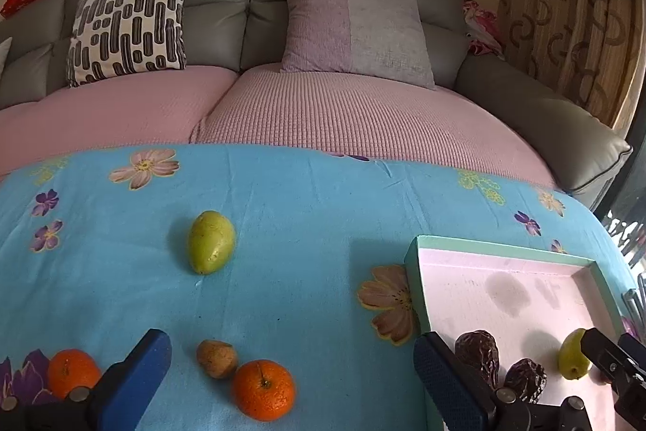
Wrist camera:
Operator: If the gripper traveled in a straight line from the camera to each object, which trip would be longer, the small orange fruit at <262, 384> or the green fruit at <212, 234>?
Robot: The green fruit.
Operator: First claim: the small orange fruit at <262, 384> is nearer the camera than the green fruit at <212, 234>. Second claim: the green fruit at <212, 234> is nearer the camera than the small orange fruit at <262, 384>. Which is false, the second claim or the first claim?
Robot: The second claim.
Operator: Is the left half of the image free of the green fruit at <212, 234>?
Robot: No.
Operator: Moving the green fruit at <212, 234> the least distance sideways to touch a side border, which border, right or left, would it touch?
Robot: Left.
